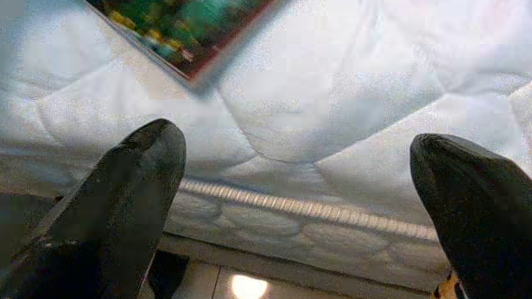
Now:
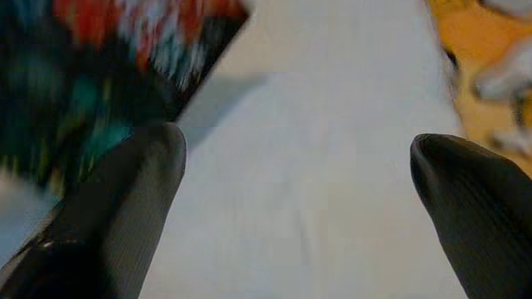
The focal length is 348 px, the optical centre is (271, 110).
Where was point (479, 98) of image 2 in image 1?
out of view
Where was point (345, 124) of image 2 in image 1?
out of view
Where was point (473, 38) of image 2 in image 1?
out of view
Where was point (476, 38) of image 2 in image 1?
out of view
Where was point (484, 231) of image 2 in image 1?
on the gripper
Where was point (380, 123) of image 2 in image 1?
out of view
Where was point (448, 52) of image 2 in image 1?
out of view
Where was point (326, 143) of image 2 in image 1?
out of view
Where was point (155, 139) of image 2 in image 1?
on the gripper
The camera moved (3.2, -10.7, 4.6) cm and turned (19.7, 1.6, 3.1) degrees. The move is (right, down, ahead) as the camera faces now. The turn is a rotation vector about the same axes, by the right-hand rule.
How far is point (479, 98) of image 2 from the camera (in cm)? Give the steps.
Match in image 1: out of view, so can't triangulate
Depth ≈ 27.1 cm
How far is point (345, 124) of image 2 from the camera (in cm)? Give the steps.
Match in image 1: out of view, so can't triangulate
Depth ≈ 28.1 cm
